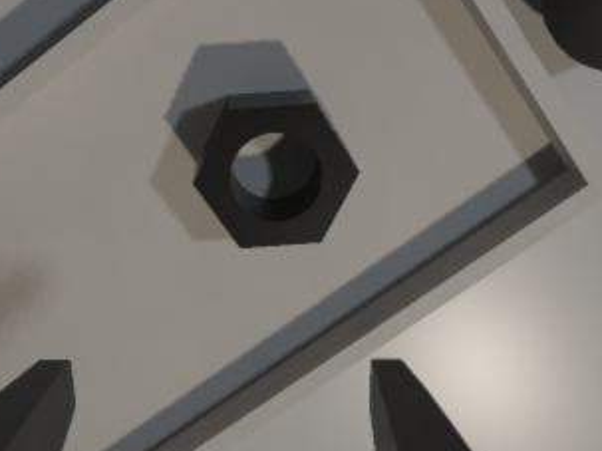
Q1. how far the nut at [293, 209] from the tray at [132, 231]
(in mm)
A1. 50

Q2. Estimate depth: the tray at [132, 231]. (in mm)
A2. 234

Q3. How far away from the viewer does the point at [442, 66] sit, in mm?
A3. 225

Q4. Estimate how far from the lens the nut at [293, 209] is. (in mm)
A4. 222

